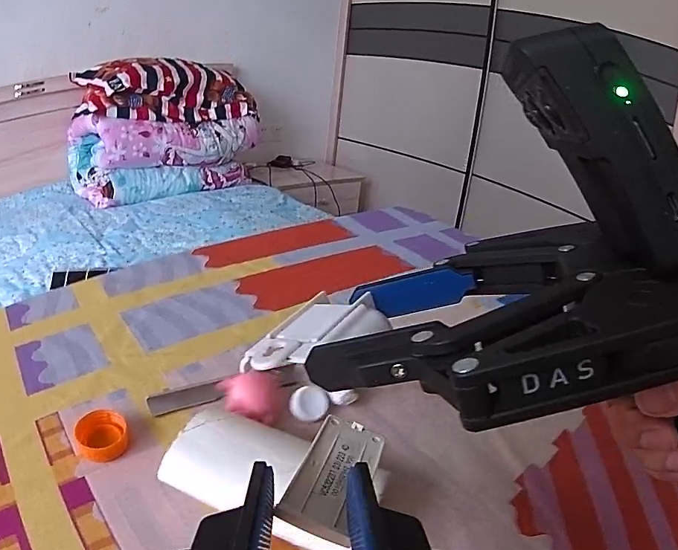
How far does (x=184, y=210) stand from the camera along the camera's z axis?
4.476 ft

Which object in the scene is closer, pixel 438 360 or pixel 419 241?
pixel 438 360

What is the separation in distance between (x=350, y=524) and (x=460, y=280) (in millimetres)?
134

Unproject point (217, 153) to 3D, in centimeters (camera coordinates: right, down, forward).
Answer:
(-42.3, -45.0, 156.8)

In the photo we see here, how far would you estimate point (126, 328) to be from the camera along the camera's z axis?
0.31m

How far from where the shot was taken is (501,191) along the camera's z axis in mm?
1882

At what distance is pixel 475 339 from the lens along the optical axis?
132 mm

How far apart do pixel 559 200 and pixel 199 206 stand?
4.482 feet

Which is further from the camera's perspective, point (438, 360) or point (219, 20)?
point (219, 20)

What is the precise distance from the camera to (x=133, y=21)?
60.58 inches

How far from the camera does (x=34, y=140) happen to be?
1.44m

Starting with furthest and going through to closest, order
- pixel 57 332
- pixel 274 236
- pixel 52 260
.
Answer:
pixel 52 260 → pixel 274 236 → pixel 57 332

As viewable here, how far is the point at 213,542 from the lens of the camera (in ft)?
0.25

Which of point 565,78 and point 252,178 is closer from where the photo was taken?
point 565,78

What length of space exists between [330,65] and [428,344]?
7.997 ft

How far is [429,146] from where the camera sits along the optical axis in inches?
82.43

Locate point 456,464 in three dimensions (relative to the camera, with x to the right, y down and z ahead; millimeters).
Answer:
(69, 106, 241)

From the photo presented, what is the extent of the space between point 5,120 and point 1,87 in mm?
138

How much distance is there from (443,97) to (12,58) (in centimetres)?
180.3

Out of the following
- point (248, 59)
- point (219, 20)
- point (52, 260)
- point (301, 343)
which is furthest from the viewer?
point (248, 59)

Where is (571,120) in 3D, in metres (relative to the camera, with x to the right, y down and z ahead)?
(0.066, -0.047, 0.114)

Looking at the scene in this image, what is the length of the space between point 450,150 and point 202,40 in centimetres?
120.4

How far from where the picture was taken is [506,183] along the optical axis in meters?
1.86
